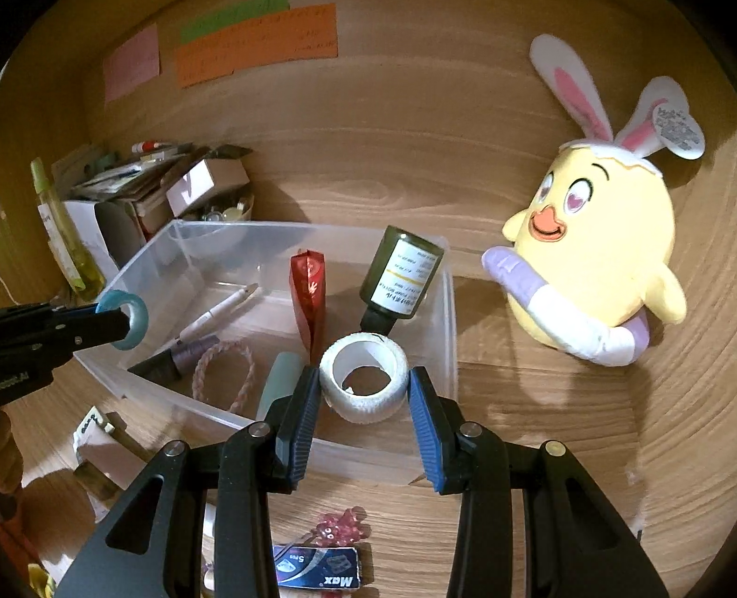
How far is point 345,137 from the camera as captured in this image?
263 millimetres

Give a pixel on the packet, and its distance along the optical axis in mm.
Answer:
(309, 294), 189 mm

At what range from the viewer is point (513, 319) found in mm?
248

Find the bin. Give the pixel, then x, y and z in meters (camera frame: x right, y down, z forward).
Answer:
(448, 322), at (0.042, 0.012, 0.147)

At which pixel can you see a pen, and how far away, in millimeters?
(208, 321), 225 millimeters

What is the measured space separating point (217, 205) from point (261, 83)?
0.147 metres

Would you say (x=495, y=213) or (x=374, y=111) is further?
(x=495, y=213)

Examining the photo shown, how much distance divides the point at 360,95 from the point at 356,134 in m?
0.044

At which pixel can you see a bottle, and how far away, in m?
[399,279], 0.176 m

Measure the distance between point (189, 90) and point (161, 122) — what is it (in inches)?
2.79

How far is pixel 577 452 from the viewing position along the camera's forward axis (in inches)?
5.91

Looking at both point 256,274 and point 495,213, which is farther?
point 495,213

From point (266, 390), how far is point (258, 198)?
0.811 ft

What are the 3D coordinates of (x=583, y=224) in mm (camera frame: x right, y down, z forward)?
(142, -50, 147)

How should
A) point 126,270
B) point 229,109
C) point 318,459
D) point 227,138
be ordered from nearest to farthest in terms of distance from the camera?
point 318,459, point 126,270, point 229,109, point 227,138

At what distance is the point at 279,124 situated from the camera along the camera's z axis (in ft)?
0.854

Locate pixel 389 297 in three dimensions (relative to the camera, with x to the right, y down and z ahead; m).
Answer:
(0.013, -0.001, 0.180)

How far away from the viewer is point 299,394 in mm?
97

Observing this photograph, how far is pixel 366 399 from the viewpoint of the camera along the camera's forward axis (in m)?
0.108

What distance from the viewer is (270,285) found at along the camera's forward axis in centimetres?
26.5

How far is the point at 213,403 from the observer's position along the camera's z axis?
177mm
